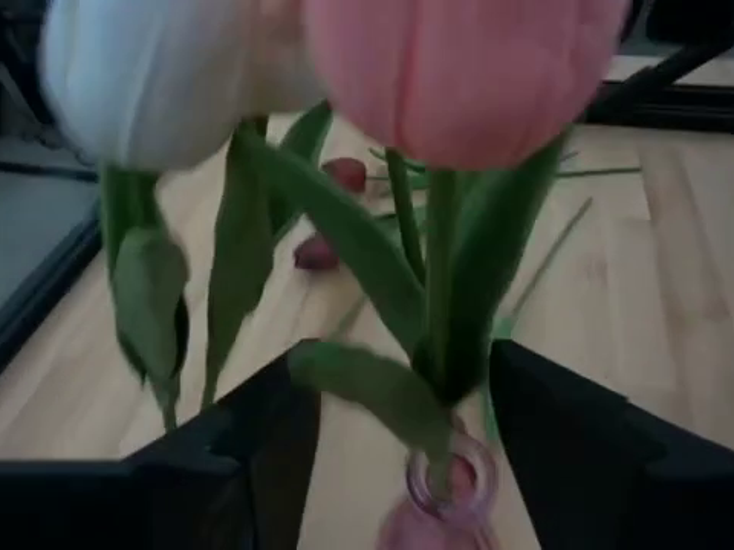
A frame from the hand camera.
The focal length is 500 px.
Operator: You're looking through the wrist camera. How would you move to aim straight at the pink tulip at (464, 75)? Measure in inches. Just the number. Positive means right and down.
Robot: [+0.1, -2.3]
